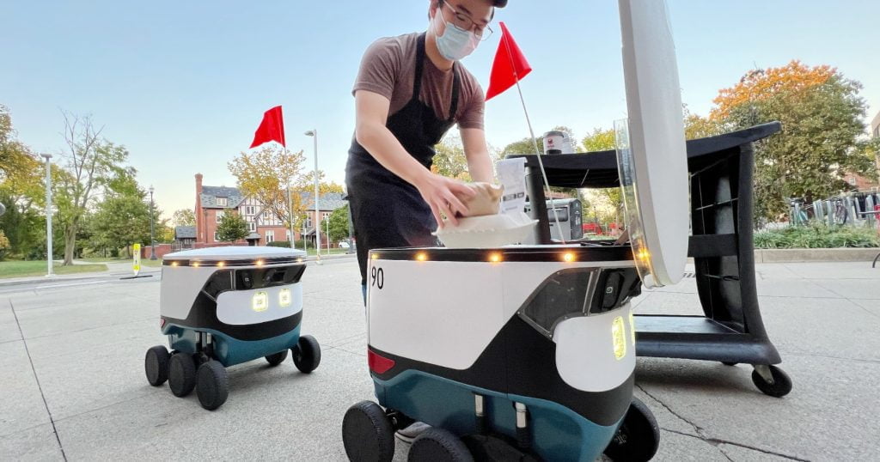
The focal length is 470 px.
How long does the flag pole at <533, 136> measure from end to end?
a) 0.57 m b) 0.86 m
a)
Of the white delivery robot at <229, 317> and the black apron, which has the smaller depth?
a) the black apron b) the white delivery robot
a)
